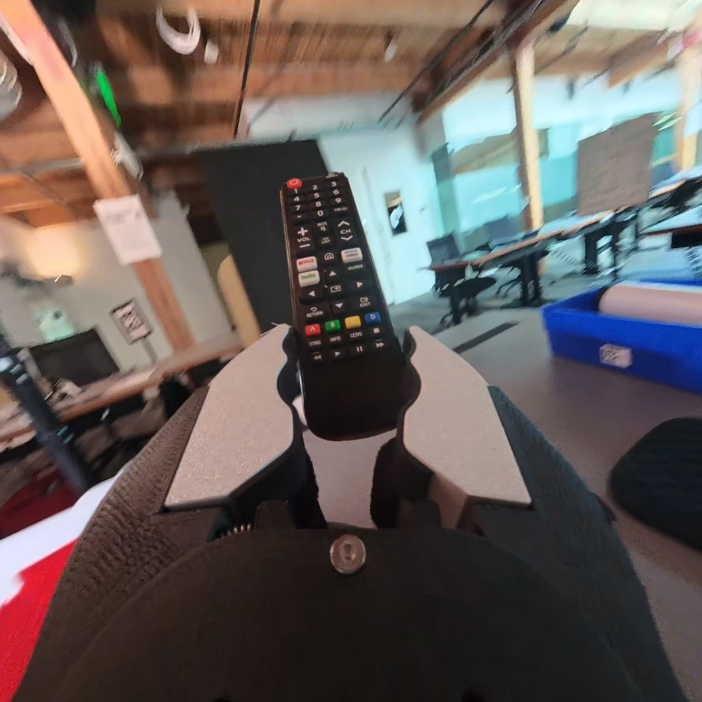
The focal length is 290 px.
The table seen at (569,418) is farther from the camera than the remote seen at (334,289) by 0.29 m.
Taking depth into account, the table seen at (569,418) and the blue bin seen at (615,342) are 0.16 m apart.
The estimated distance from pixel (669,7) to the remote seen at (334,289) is 7.85 m.
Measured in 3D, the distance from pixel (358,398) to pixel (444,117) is 6.36 m.
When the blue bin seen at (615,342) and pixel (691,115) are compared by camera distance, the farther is pixel (691,115).
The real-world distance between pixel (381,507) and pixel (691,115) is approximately 7.23 m.
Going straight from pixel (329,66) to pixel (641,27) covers 4.60 m.
